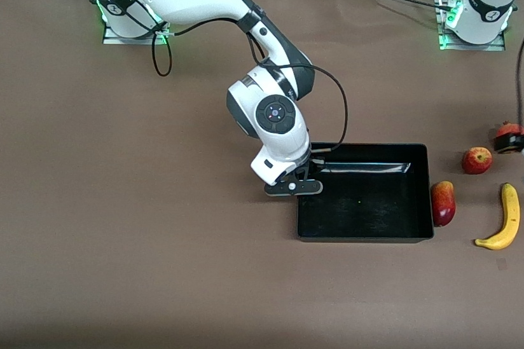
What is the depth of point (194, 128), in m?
1.168
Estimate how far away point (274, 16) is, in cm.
127.3
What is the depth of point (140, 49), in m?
1.254
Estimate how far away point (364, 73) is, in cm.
122.4
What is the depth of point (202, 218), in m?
1.085
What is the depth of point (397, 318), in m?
1.004
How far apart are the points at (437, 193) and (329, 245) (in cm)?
30.6
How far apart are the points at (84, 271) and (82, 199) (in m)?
0.193
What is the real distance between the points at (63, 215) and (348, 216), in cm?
74.5
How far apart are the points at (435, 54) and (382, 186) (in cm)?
45.8
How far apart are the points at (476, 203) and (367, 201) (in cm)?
28.8
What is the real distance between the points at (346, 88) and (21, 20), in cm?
103.2
